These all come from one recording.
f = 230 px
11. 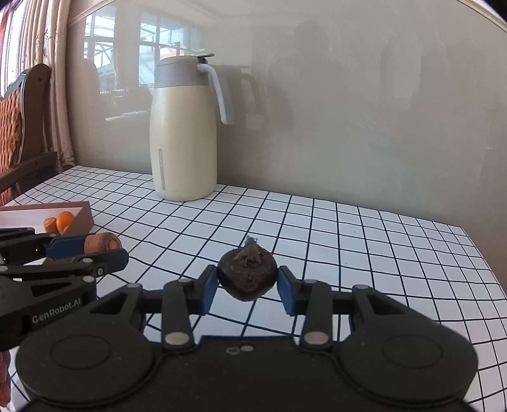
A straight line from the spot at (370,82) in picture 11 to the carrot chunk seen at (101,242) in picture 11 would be 49.0cm long.
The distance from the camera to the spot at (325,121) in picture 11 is 42.3cm.
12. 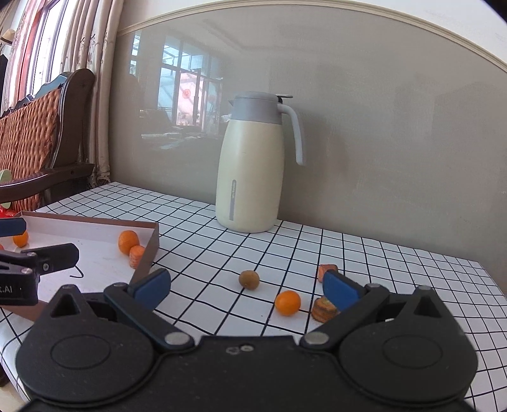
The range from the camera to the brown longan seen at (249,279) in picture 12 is 30.5cm.
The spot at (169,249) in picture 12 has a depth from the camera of 38.5cm.
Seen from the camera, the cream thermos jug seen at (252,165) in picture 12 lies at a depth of 42.3cm.
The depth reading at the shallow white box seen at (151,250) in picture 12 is 33.0cm.
